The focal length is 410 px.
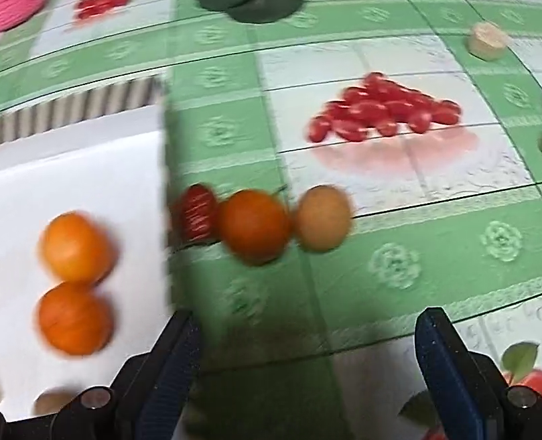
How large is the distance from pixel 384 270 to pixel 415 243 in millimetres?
21

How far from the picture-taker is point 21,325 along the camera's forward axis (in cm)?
16.8

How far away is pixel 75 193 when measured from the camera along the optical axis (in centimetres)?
20.7

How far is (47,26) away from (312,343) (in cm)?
36.7

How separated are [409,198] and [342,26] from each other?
15.6cm

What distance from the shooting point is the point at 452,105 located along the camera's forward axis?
0.227m

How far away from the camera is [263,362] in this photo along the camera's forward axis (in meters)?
0.158

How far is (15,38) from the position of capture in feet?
1.052

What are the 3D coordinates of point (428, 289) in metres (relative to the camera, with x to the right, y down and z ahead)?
(0.068, 0.031, 0.169)

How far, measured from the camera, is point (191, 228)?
18.1cm

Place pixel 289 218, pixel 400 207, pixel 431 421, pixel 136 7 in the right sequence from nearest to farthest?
pixel 431 421, pixel 289 218, pixel 400 207, pixel 136 7

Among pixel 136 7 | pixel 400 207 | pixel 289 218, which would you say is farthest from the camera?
pixel 136 7

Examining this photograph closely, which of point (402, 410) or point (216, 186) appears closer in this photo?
point (402, 410)

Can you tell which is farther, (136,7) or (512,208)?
(136,7)

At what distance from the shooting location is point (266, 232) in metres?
0.163

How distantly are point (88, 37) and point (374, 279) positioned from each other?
0.294 meters

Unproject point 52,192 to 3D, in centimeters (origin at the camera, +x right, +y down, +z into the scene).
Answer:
(-12.3, -1.4, 20.8)

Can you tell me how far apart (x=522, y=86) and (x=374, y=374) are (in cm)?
22.1

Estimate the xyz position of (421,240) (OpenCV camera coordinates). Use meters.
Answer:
(0.069, 0.010, 0.182)

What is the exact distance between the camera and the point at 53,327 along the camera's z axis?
0.464 ft

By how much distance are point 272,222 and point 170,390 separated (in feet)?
0.285

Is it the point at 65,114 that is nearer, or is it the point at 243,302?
the point at 243,302

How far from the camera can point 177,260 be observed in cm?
18.5
